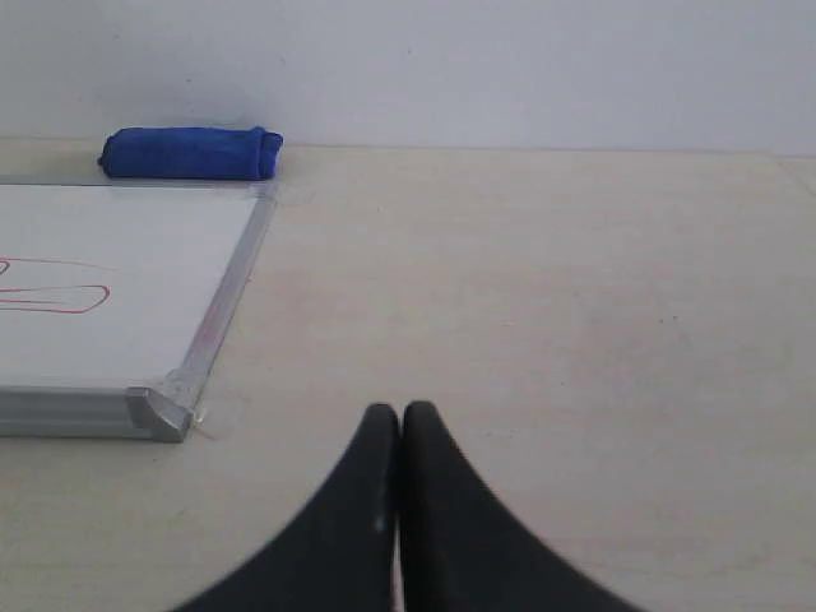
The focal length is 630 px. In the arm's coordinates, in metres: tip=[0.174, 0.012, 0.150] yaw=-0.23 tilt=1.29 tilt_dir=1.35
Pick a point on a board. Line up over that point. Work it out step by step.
Board: at (116, 293)
Spot straight below the gripper: below the picture
Error right in the picture ≈ -0.201 m
Error up in the picture ≈ 0.272 m
Picture right, in the arm's axes = (cos(yaw), sin(yaw)) = (cos(-0.23), sin(-0.23)) = (0.974, -0.228)
Picture up, in the arm's axes = (-sin(yaw), cos(yaw)) = (0.228, 0.974)
Move = error right × picture right + error up × picture up = -0.201 × (0.974, -0.228) + 0.272 × (0.228, 0.974) = (-0.134, 0.311) m
Goal = tip + move = (0.174, 0.012) + (-0.134, 0.311) = (0.040, 0.323) m
Distance to move = √((-0.134)² + 0.311²) = 0.339 m
Lined up before the move (within 0.02 m)? 0.339 ≥ 0.02, so no
